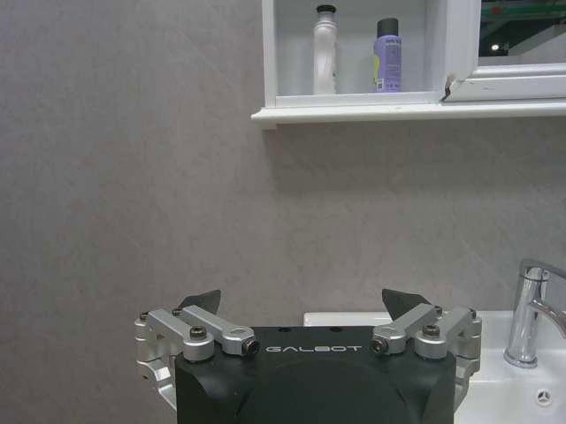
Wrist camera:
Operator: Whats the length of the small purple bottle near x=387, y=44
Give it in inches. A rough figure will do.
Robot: 5
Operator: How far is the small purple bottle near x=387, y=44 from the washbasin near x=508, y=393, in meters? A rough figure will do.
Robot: 0.61
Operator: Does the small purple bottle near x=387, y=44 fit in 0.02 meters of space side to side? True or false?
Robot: False.
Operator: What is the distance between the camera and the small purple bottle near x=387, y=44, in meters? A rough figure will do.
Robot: 0.56
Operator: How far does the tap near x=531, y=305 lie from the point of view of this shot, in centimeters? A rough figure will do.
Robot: 59
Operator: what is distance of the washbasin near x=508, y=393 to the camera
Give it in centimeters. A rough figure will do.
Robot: 58
